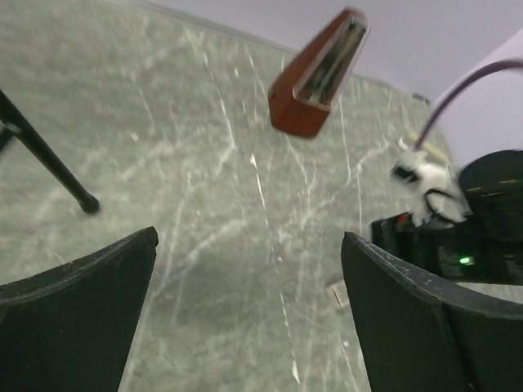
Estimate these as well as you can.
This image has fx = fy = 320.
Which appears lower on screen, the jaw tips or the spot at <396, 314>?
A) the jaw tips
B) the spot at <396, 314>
B
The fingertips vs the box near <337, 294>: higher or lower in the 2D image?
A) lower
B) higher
B
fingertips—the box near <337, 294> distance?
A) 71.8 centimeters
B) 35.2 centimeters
B
